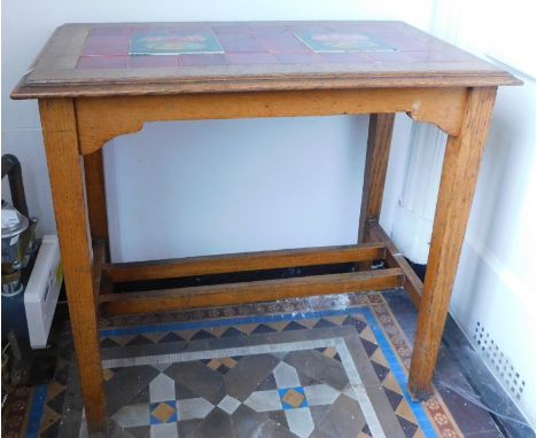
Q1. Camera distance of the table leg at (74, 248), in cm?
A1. 172.8 cm from the camera.

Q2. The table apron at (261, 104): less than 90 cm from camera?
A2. No

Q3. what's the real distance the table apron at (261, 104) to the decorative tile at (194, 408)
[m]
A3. My estimate is 0.749 m.

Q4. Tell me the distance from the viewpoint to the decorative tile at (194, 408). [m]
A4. I'd say 2.032 m.

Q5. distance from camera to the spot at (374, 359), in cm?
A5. The depth is 219.8 cm.

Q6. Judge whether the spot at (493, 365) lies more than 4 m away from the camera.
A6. No

